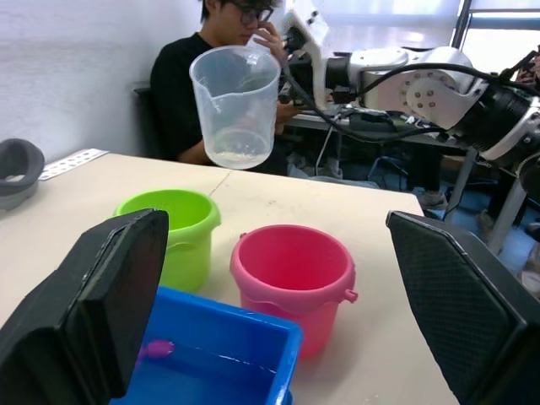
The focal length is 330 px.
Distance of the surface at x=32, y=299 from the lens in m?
0.058 m
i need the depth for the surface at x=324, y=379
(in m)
0.303 m
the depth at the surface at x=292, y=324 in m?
0.253 m
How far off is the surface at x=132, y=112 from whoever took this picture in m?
1.029 m
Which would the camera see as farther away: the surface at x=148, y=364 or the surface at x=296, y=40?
the surface at x=296, y=40
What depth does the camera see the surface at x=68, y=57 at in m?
0.809 m
